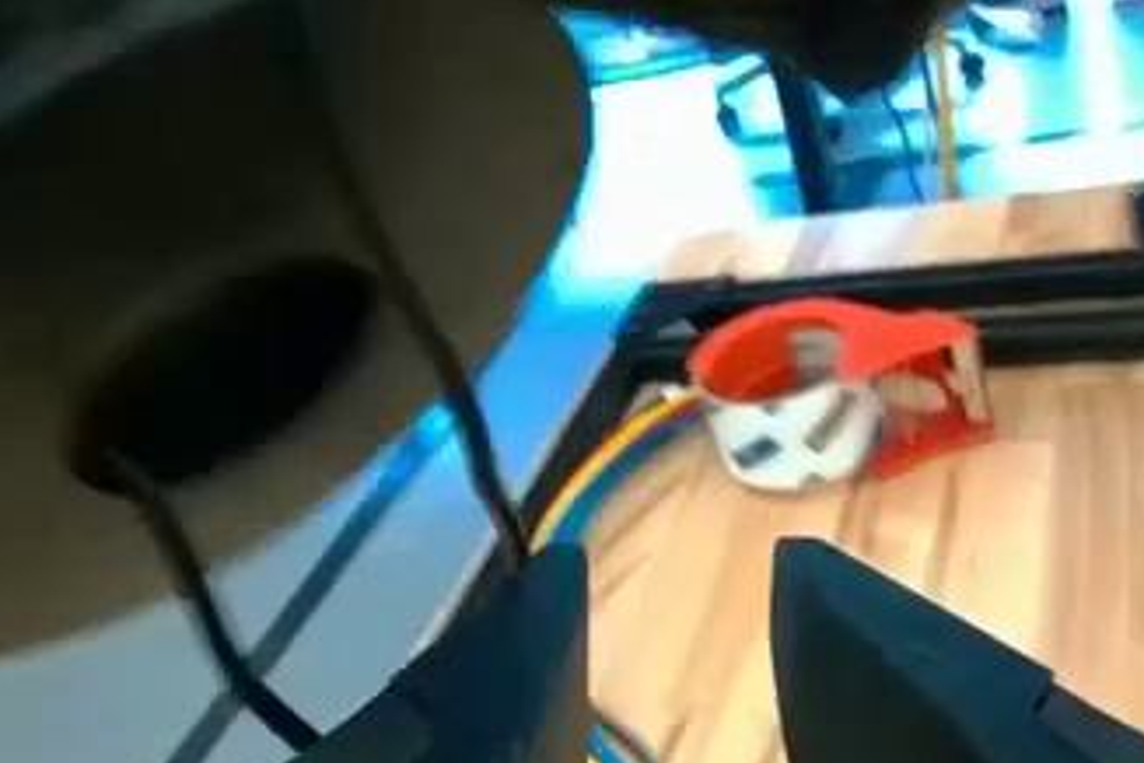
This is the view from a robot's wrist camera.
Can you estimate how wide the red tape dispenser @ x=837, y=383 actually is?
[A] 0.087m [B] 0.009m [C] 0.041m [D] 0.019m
A

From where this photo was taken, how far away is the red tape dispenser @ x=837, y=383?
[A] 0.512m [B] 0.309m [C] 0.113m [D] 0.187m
A

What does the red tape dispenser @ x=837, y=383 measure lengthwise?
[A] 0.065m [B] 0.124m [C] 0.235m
B

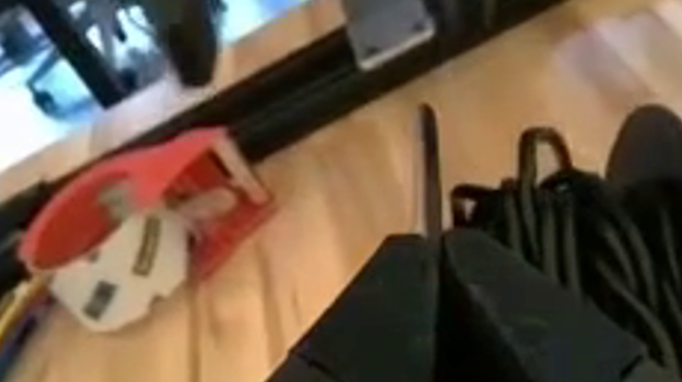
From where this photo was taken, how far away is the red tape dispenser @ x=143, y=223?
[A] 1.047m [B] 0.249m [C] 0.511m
C

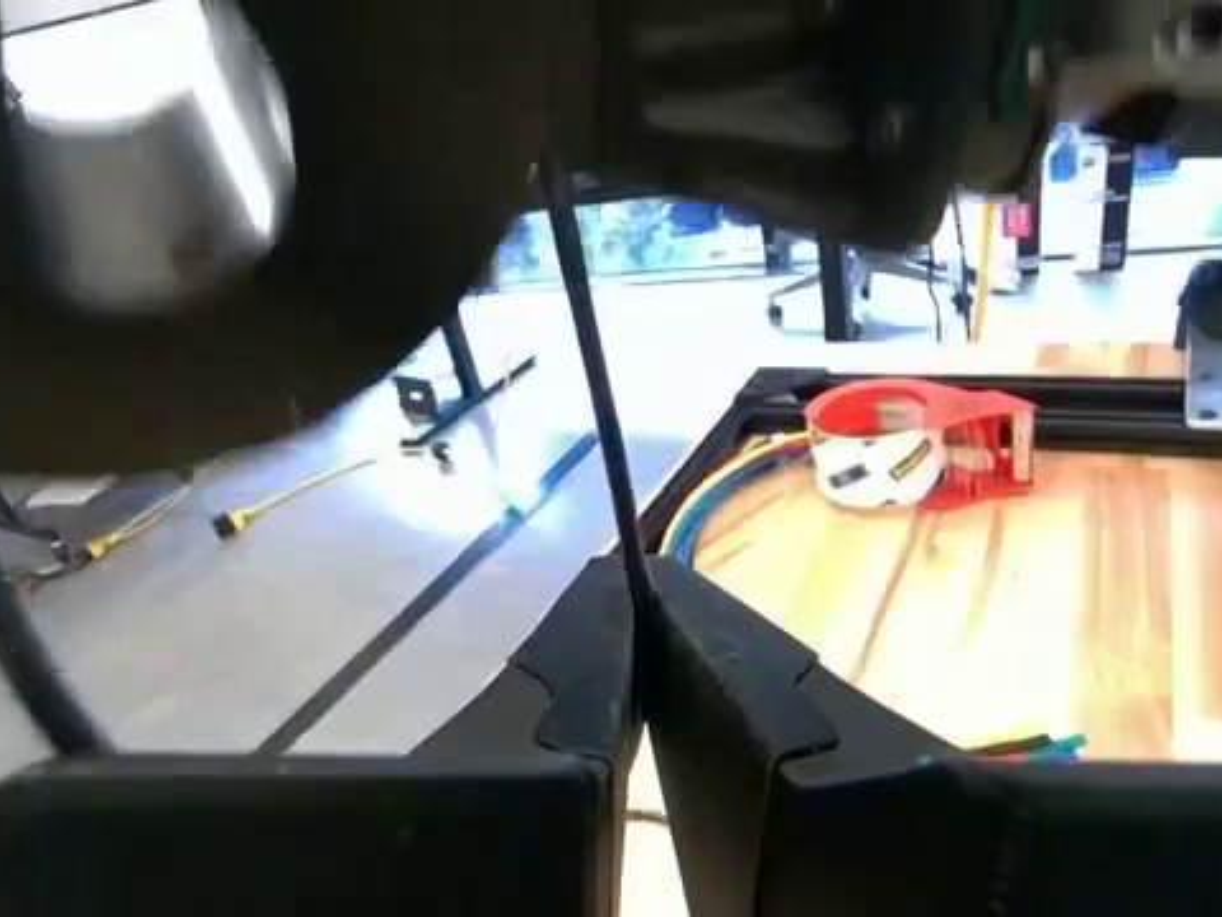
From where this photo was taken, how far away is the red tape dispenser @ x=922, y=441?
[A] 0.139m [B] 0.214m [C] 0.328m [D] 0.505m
D

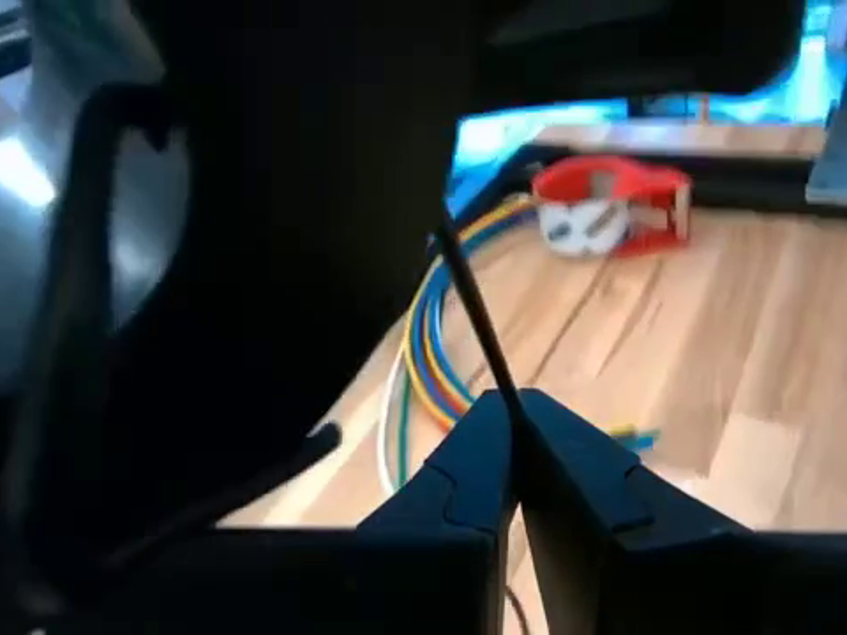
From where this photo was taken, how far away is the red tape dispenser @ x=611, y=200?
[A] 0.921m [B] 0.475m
B

